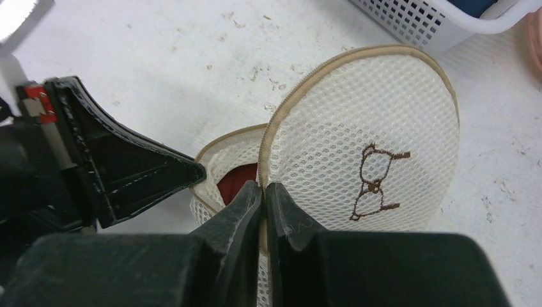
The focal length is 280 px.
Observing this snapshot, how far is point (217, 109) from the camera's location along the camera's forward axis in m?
0.346

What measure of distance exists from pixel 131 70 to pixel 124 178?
0.226 meters

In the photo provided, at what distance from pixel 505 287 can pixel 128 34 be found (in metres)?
0.542

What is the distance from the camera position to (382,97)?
0.143 m

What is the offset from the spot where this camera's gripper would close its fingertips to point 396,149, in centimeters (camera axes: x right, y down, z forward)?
(7.4, -2.0, 0.5)

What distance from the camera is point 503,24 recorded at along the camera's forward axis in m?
0.251

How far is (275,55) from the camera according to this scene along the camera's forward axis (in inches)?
14.49

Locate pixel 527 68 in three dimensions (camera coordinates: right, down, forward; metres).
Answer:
(0.334, -0.110, 0.355)

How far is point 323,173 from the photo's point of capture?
150 mm

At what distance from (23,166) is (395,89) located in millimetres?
206

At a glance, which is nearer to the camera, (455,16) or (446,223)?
(455,16)

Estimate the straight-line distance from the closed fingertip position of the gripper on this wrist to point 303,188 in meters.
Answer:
0.022

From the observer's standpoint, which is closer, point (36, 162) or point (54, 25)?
point (36, 162)

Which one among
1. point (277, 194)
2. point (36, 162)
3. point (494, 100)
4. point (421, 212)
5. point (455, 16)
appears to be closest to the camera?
point (277, 194)

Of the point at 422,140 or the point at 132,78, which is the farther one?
the point at 132,78

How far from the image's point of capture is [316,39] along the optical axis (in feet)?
1.229

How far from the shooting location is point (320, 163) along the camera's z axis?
148 millimetres

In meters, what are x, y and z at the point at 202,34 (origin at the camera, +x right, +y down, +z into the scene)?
(-0.092, -0.164, 0.381)

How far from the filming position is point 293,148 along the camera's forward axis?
0.470 ft

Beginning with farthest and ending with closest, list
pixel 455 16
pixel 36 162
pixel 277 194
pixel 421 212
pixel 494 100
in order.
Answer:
pixel 494 100
pixel 455 16
pixel 421 212
pixel 36 162
pixel 277 194

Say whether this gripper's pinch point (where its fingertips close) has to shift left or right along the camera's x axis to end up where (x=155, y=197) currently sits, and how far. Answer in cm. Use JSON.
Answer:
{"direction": "left", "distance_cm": 8.4}

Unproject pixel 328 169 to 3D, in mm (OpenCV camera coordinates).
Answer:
(32, 9, 149)

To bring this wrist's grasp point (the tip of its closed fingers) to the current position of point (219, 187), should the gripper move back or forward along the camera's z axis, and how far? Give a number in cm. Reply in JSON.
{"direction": "forward", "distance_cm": 9.7}

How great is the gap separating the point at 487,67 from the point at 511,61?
0.108 ft

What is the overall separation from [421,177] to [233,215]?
0.418 feet

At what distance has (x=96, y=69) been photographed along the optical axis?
14.47 inches

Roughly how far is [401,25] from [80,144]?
36.0 cm
